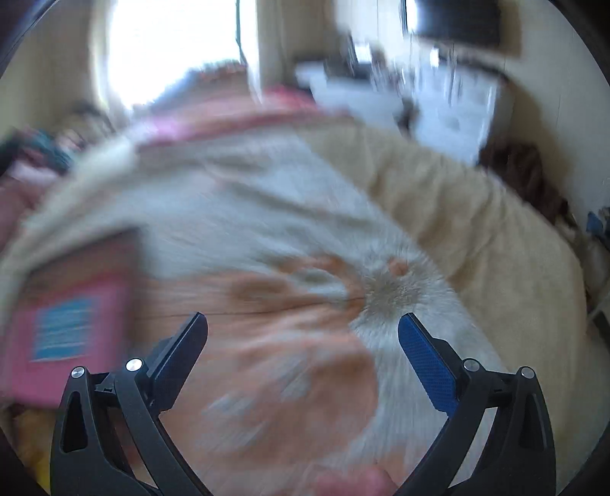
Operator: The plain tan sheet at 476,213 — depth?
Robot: Around 27.4 centimeters.
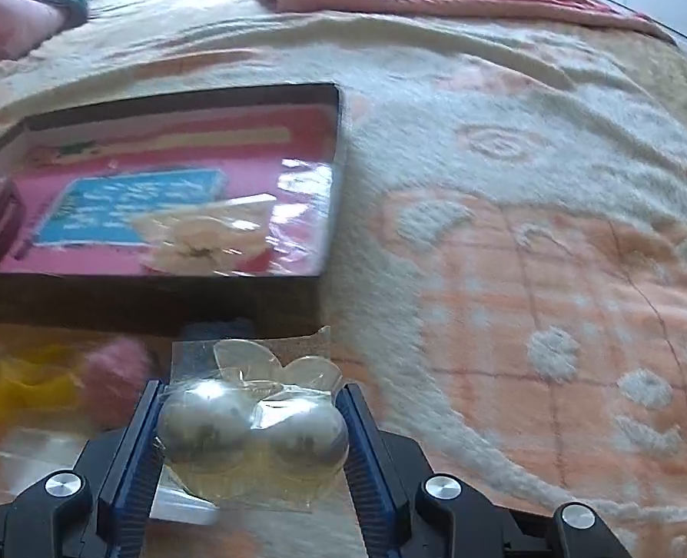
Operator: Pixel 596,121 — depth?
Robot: Around 34.5 centimeters.
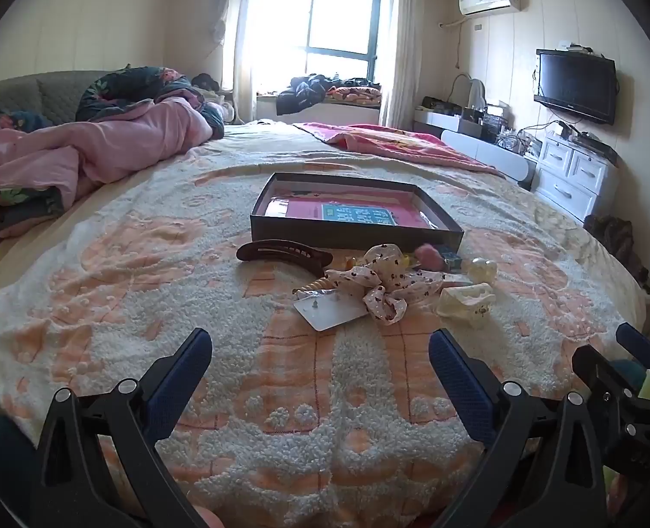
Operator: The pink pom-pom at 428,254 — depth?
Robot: Around 30.1 centimeters.
